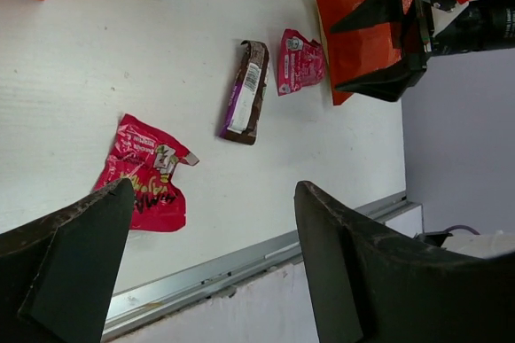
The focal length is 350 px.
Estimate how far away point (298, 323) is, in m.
0.498
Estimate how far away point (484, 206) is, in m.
0.719
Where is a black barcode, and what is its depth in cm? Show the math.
Location: (252, 78)
Edge pixels: (249, 89), (256, 65)
Span in the image = sqrt((256 - 249)**2 + (89 - 65)**2) = 25 px
Actual span ~ 3.0 cm
Distance = focal length * actual span / span in the image = 350 * 3.0 / 25 = 42.0 cm
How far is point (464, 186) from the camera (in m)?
0.742
